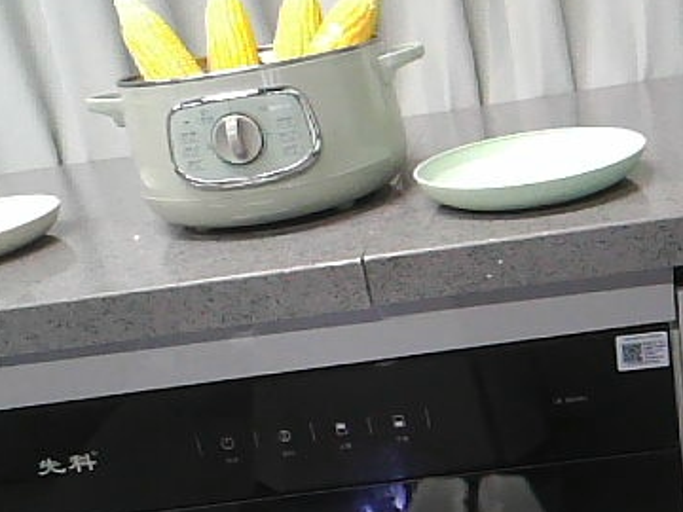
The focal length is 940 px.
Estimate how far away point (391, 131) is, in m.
0.844
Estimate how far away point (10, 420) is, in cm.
77.2
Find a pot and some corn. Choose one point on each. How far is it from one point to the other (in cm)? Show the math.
Pot: pixel (260, 143), depth ≈ 75.5 cm
Corn: pixel (160, 55), depth ≈ 85.4 cm
Offset in the image plane ≈ 14.8 cm
Depth offset = 85.4 - 75.5 = 9.9 cm
Straight-line distance = √(offset in the image plane² + depth offset²) = √(14.8² + 9.9²) = 17.8 cm
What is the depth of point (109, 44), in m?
1.293
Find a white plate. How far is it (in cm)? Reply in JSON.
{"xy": [463, 169], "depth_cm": 85.8}
